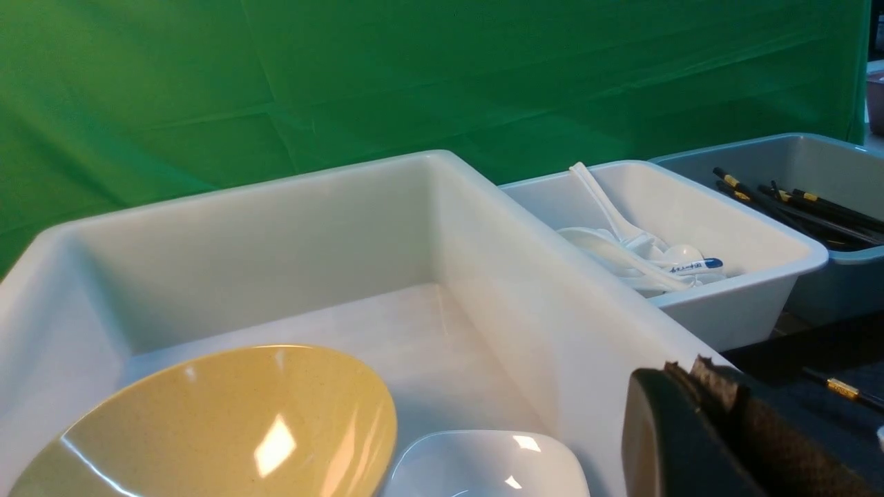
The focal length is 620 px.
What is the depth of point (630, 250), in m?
0.63
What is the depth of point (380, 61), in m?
0.63
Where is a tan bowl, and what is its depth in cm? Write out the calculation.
Location: (259, 420)
Edge pixels: (78, 421), (396, 421)
Apparent size = 396 − 78 = 318 px
True size ≈ 21.2 cm
Distance from the camera = focal length × true size / apparent size = 620 × 21.2 / 318 = 41.3 cm
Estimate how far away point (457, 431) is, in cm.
45.2
